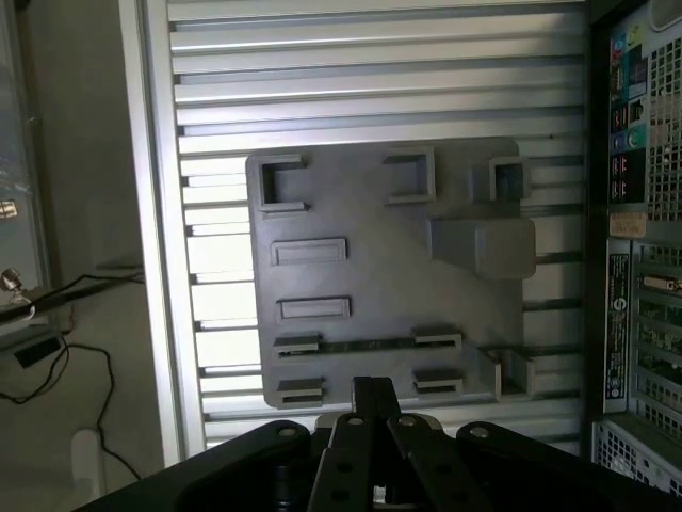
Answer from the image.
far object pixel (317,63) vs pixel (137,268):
Pixel (137,268)
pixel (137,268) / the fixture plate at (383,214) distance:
107.7cm
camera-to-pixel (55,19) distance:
115.2cm
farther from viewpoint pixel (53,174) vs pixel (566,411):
Pixel (53,174)
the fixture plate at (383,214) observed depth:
33.3cm
